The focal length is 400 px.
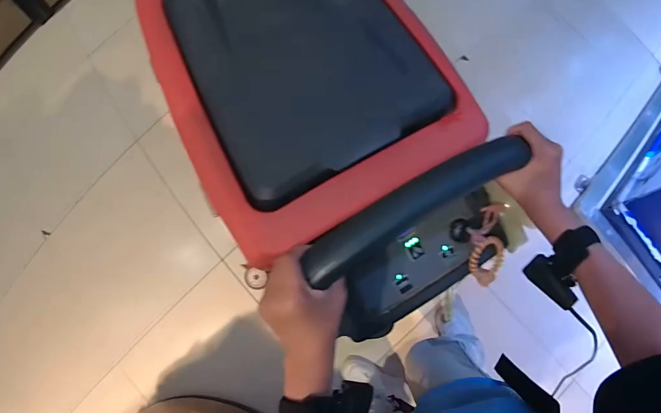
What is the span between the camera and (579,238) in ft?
1.106

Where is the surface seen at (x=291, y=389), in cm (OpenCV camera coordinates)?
(-4.2, 17.3, 35.6)

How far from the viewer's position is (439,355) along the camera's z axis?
748 mm

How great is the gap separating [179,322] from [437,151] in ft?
3.821

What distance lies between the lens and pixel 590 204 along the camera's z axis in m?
1.191

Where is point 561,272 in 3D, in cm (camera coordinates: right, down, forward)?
(23.7, 7.0, 36.4)

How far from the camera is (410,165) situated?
1.625 feet

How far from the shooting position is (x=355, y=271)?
0.488 m

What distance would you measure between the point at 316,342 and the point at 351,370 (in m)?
0.914

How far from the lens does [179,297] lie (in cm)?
134.4

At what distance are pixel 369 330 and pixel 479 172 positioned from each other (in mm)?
256

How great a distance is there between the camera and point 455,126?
1.686ft

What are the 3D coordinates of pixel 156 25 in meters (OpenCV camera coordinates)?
(-0.314, -0.307, 0.603)

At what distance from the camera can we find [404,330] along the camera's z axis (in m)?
1.252

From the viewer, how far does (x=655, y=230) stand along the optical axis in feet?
3.469

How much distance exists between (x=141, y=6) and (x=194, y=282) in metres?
0.969
